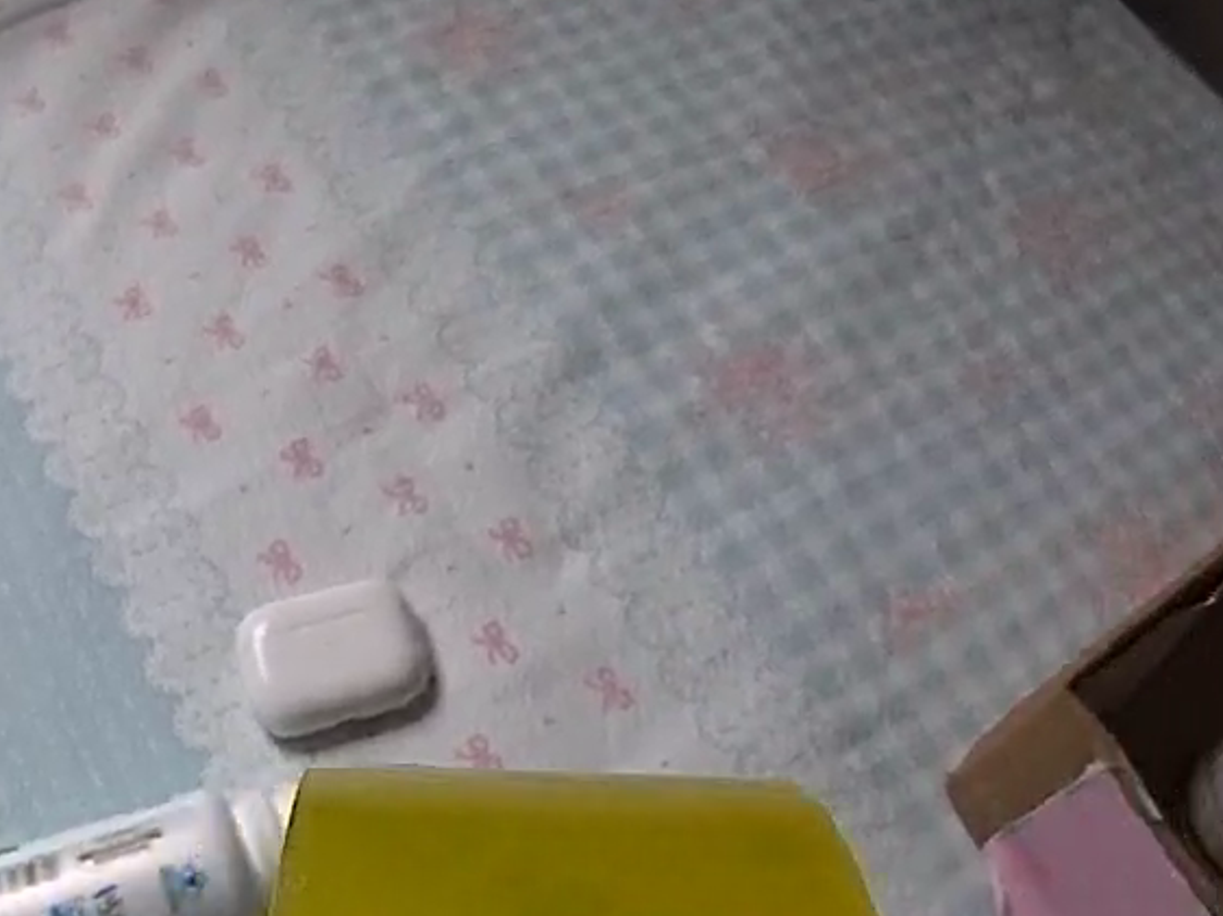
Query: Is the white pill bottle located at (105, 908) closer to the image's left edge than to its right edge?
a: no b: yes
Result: b
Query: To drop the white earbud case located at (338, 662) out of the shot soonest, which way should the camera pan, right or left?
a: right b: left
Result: a
